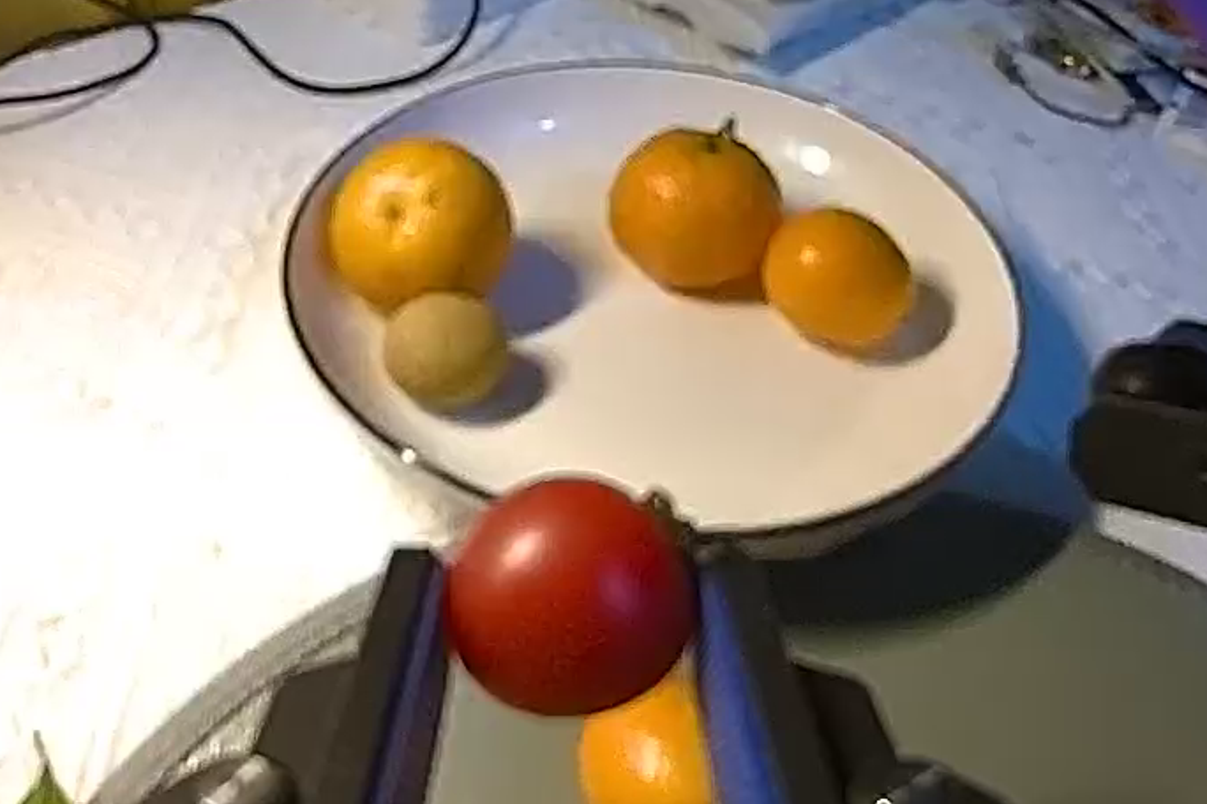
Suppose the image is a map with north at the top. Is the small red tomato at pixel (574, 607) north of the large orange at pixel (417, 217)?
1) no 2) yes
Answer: 1
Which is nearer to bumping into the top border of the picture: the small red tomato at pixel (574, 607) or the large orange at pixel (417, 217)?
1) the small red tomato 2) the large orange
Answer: 2
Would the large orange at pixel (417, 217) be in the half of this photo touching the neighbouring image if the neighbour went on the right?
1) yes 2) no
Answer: 2
